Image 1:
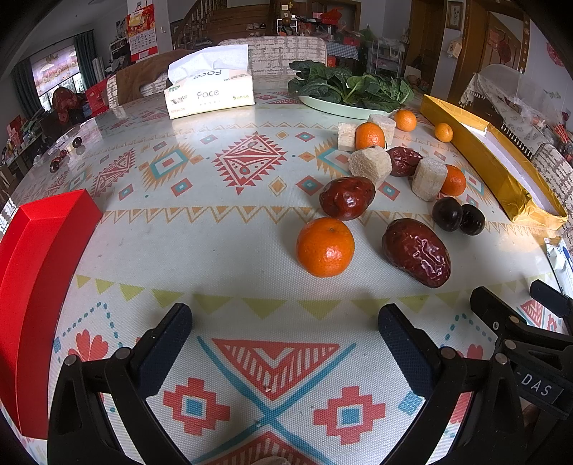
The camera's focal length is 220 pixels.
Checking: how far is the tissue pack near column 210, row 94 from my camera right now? around 25.9 centimeters
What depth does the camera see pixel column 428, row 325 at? around 10.5 centimeters
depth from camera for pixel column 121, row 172 around 20.0 centimeters
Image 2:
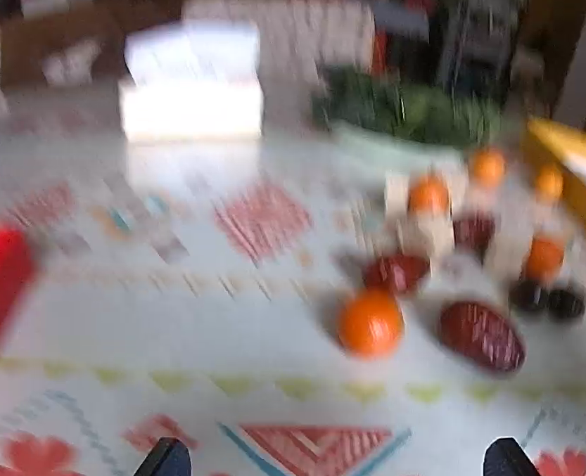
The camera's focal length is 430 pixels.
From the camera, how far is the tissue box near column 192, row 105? around 40.0 centimeters
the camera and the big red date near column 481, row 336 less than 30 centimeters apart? yep
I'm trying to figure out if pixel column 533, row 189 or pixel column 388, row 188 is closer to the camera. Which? pixel column 388, row 188
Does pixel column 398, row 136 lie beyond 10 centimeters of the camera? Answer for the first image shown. yep
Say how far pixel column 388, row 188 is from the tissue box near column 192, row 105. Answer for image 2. around 21.3 centimeters
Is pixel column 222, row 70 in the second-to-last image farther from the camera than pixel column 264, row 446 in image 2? yep
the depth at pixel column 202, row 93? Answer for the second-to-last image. around 25.5 centimeters
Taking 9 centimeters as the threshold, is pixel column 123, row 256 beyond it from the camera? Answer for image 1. yep
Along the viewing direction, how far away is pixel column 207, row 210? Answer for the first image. around 15.9 centimeters
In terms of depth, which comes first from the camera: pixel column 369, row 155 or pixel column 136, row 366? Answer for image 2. pixel column 136, row 366
